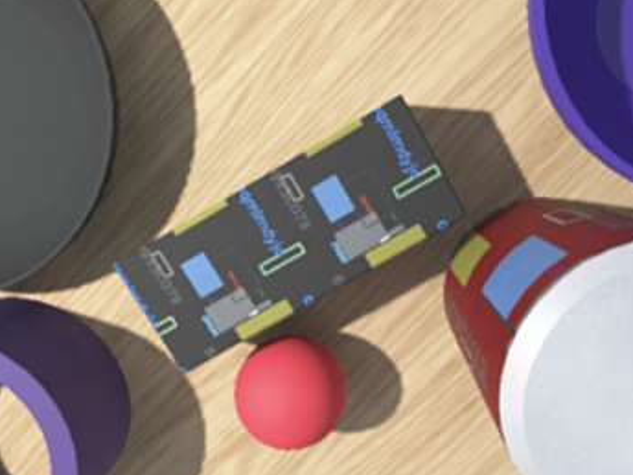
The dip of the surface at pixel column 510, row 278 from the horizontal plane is 90 degrees.
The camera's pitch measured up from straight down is 10 degrees.
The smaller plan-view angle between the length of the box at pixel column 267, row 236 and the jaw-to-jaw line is 30 degrees.
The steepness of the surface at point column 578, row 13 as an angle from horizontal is 36 degrees.
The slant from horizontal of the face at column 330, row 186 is 0 degrees.
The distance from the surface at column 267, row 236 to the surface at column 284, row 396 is 2 inches.
